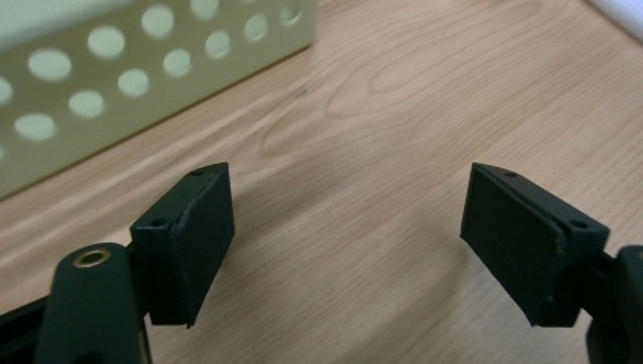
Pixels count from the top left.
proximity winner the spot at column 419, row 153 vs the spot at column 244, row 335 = the spot at column 244, row 335
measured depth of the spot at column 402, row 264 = 10.2 centimetres
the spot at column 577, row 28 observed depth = 15.3 centimetres
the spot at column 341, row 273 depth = 10.1 centimetres
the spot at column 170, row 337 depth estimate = 9.2 centimetres
